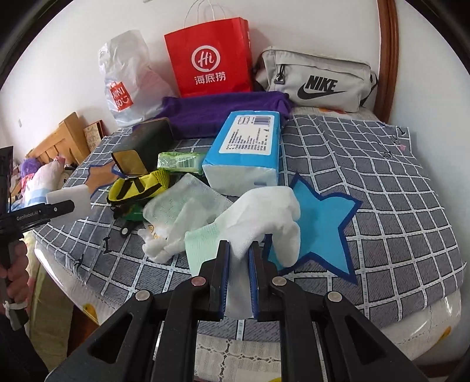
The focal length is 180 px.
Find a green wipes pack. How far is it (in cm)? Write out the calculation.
Position in the image: (179, 159)
Endpoints: (180, 172), (182, 152)
Apparent size = √((182 - 180)² + (172 - 152)²) = 20 px
Actual size ≈ 2.9 cm
Depth = focal length × actual size / apparent size = 180 × 2.9 / 20 = 26.1 cm
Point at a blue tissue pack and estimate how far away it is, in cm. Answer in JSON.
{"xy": [246, 147], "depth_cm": 22.1}
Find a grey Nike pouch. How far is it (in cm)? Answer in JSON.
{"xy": [317, 79], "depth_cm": 37.9}
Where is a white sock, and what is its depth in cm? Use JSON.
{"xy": [264, 217], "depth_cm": 13.3}
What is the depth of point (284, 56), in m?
0.373
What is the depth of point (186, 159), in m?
0.250
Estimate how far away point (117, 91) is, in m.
0.395
